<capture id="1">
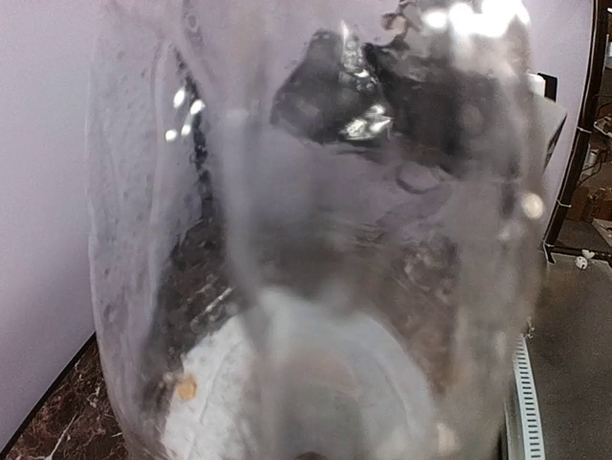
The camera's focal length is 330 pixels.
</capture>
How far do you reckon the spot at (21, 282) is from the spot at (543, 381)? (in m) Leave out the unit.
0.924

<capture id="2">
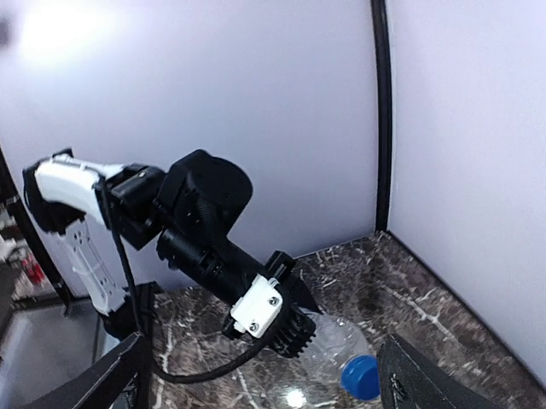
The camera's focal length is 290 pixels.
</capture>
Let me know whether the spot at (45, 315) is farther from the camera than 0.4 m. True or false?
true

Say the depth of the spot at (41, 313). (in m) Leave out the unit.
0.649

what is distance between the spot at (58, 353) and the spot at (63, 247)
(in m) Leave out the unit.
0.350

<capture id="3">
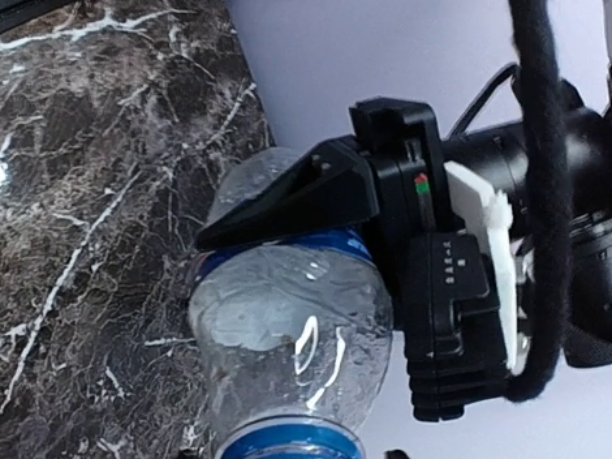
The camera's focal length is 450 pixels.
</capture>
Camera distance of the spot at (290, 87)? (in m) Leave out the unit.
0.668

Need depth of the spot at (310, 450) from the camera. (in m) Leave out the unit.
0.077

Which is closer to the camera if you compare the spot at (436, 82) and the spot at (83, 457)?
spot at (83, 457)

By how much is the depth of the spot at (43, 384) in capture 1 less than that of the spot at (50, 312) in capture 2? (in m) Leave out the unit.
0.212

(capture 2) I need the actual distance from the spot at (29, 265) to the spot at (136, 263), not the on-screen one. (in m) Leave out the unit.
0.434

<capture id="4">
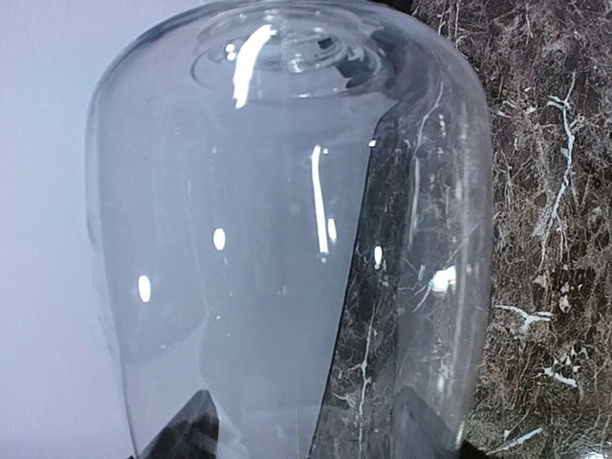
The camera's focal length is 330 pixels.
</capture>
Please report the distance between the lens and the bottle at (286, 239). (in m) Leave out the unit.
0.588

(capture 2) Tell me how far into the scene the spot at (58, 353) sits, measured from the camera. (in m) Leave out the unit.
0.534

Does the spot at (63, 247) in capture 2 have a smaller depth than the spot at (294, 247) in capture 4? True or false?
true

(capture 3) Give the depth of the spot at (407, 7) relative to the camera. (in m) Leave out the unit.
0.535

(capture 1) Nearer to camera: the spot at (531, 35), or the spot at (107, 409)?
spot at (107, 409)

